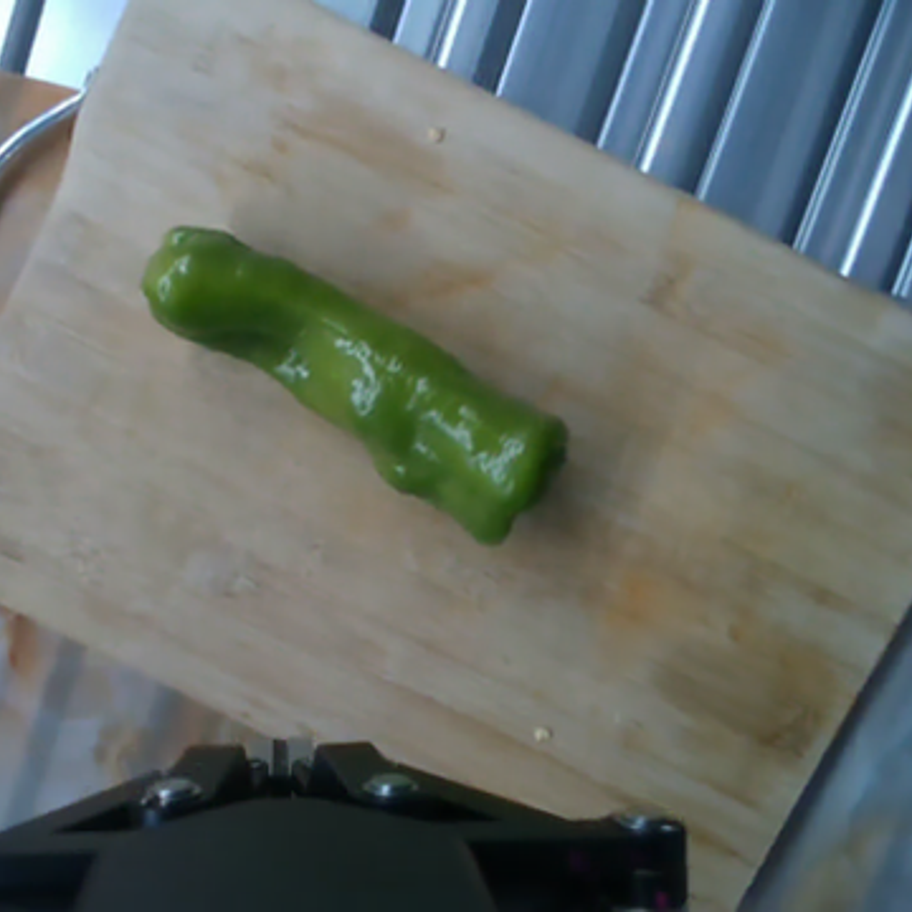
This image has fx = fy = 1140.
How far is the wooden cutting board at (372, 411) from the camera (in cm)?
39.9
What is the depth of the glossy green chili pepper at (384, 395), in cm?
35.2
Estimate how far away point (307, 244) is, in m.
0.390
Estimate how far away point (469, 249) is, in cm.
39.0
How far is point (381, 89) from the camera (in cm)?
38.4
